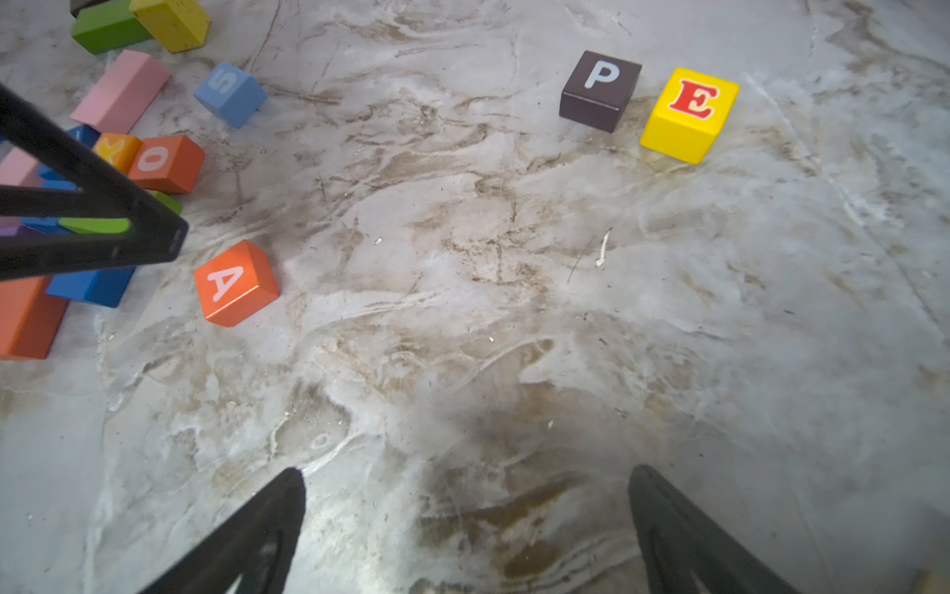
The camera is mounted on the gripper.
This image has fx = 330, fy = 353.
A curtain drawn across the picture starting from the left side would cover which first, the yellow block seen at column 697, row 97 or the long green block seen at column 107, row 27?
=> the long green block
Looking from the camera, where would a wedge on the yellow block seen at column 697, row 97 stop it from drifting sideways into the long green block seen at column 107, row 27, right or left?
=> left
